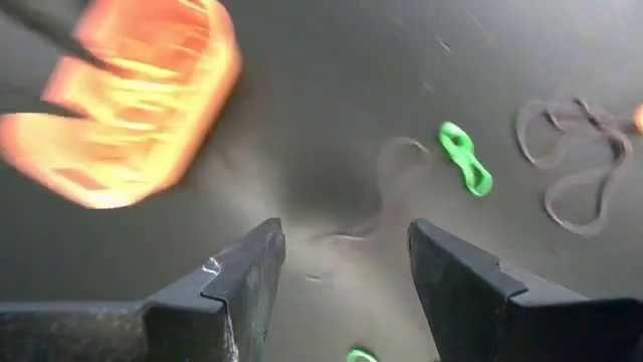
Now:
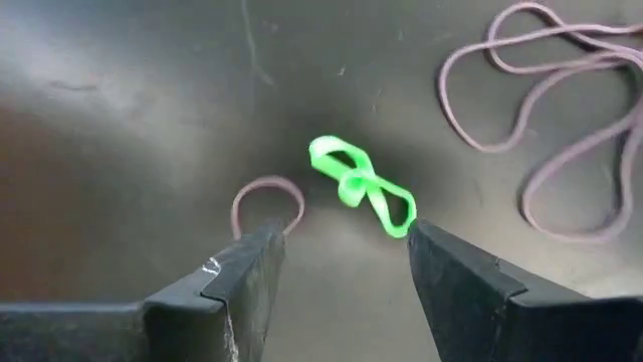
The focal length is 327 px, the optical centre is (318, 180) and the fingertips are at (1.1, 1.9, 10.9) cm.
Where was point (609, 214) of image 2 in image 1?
[593, 218]
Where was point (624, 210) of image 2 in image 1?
[601, 218]
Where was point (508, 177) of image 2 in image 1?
[539, 181]
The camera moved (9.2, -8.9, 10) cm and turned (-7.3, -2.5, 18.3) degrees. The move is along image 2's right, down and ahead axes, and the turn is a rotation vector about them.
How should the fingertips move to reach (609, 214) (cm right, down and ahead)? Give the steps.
Match in image 1: (593, 218)
Lens distortion: small
Without the rotation = (593, 218) rotated by (7.3, 2.5, -18.3) degrees = (612, 83)
Parallax in y = 83 − 214 = -131 px
Pixels from centre = 83 − 180 = -97 px
Depth = (focal length × move down − pixels from centre × move ahead) ÷ parallax = (327 × (-8.9) − (-97) × 10) ÷ (-131) = (-2910.3 − (-970)) ÷ (-131) = -1940.3 ÷ (-131) = 14.8 cm
Right of the camera ≈ 13.4 cm
Down from the camera ≈ 1.6 cm
Offset = (right, down, depth) − fingertips = (13.4, 1.6, 14.8) − (1.1, 1.9, 10.9) = (12.3, -0.3, 3.9) cm
Between the fingers? no
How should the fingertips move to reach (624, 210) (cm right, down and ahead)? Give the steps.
Match in image 1: (601, 218)
Lens distortion: small
Without the rotation = (601, 218) rotated by (7.3, 2.5, -18.3) degrees = (621, 80)
Parallax in y = 80 − 210 = -130 px
Pixels from centre = 80 − 180 = -100 px
Depth = (focal length × move down − pixels from centre × move ahead) ÷ parallax = (327 × (-8.9) − (-100) × 10) ÷ (-130) = (-2910.3 − (-1000)) ÷ (-130) = -1910.3 ÷ (-130) = 14.7 cm
Right of the camera ≈ 14.0 cm
Down from the camera ≈ 1.4 cm
Offset = (right, down, depth) − fingertips = (14.0, 1.4, 14.7) − (1.1, 1.9, 10.9) = (12.9, -0.5, 3.8) cm
Between the fingers? no
